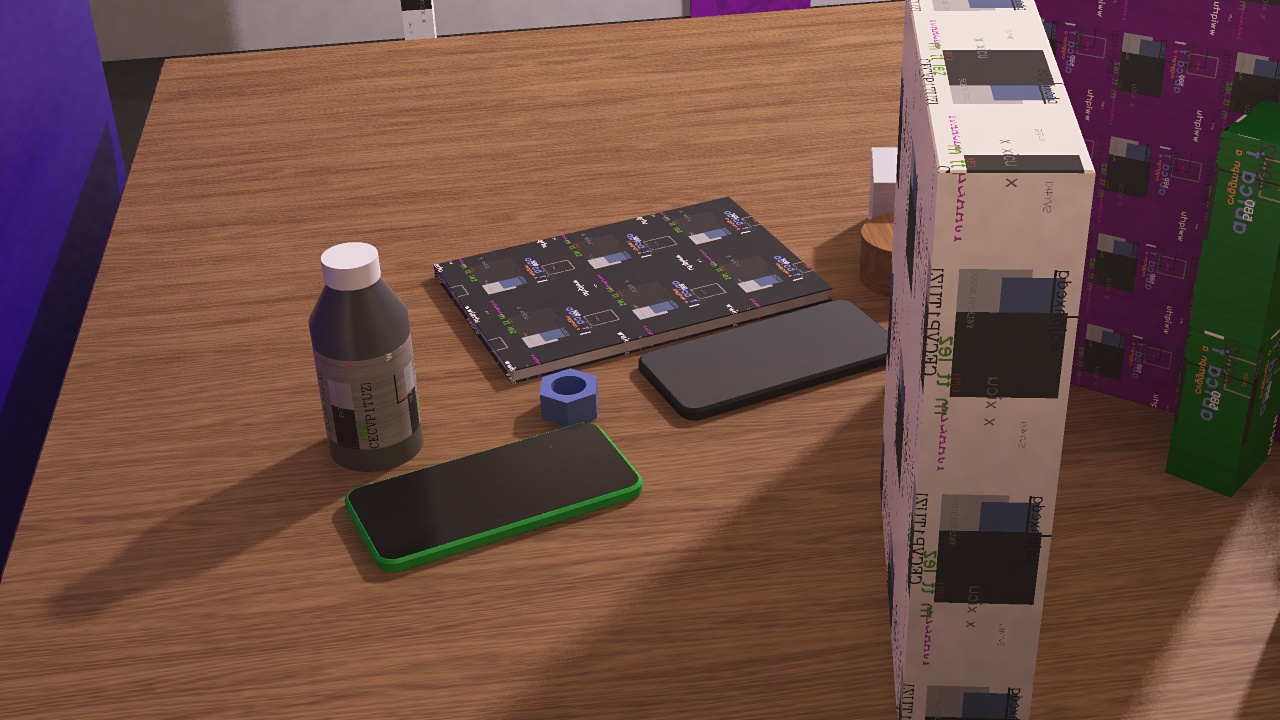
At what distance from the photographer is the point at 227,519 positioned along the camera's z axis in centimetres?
88.5

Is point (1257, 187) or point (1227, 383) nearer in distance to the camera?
point (1257, 187)

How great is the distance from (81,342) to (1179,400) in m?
0.664

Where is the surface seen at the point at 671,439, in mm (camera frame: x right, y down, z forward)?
(18, 45, 934)

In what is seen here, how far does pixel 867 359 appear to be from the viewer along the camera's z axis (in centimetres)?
98.5

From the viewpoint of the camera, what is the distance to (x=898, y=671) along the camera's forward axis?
2.415 feet

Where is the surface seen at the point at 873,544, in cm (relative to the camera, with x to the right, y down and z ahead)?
(12.0, 9.5, 84.8)

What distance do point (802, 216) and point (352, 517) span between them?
435mm

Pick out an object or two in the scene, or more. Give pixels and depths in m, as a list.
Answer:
- phone (490,496): 0.880 m
- box (1234,316): 0.823 m

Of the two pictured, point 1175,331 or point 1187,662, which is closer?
point 1187,662

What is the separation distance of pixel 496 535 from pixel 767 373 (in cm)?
20.8

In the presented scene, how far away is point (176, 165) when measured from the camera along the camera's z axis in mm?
1273

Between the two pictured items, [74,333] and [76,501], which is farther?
[74,333]

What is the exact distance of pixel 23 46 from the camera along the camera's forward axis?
121.2 centimetres

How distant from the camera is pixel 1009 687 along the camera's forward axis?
27.54 inches

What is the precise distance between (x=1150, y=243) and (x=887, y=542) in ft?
0.757

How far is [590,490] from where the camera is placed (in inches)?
34.72

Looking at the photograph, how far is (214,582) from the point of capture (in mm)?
840
